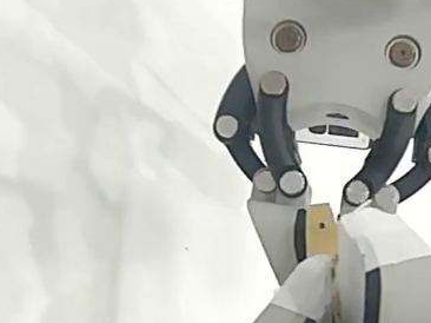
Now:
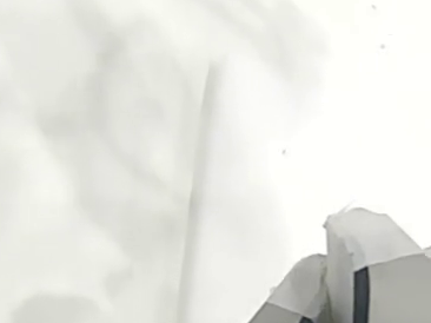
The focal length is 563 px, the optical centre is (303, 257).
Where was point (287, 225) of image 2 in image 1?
[196, 305]
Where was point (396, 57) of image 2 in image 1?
hidden
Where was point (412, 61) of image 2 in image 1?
hidden
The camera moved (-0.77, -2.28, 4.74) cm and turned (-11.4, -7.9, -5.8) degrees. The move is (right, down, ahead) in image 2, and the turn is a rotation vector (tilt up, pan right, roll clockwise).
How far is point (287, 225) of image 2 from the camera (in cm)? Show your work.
Match in image 1: (196, 305)
Lens distortion: small
With the camera's turn undone = (196, 305) rotated by (11.4, 7.9, 5.8) degrees = (276, 186)
Parallax in y = 186 − 225 = -39 px
Pixels from centre = 186 − 257 = -71 px
Depth = (focal length × move down − pixels from centre × move ahead) / parallax = (563 × (-2.28) − (-71) × 4.74) / (-39) = (-1283.64 − (-336.54)) / (-39) = -947.1 / (-39) = 24.3 cm
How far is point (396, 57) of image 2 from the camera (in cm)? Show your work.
Match in image 1: hidden, so can't triangulate
Depth ≈ 32.1 cm
